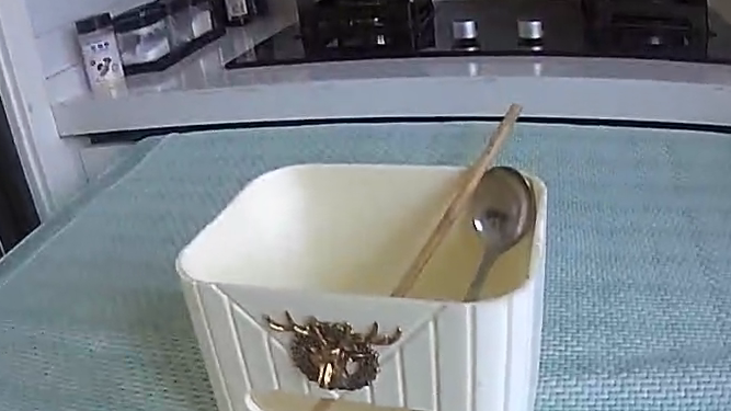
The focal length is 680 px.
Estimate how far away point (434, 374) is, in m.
0.27
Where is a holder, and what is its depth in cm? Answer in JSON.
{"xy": [357, 383], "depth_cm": 28.5}
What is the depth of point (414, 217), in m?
0.37
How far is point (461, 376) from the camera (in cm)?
26.4
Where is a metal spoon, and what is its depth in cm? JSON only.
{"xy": [497, 218], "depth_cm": 33.5}
